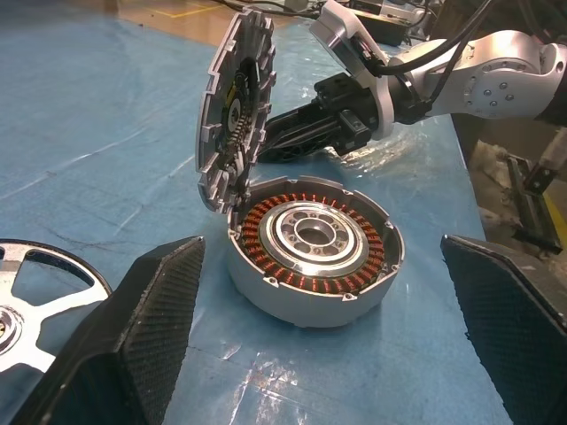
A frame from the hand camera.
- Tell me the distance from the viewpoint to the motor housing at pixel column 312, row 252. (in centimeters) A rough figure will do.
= 17
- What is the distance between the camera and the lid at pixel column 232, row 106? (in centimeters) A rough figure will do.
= 16
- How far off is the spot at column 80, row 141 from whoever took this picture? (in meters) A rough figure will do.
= 0.27
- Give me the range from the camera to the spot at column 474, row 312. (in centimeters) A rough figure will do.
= 8
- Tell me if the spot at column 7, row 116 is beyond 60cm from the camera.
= No.
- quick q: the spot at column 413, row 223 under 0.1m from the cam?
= No.
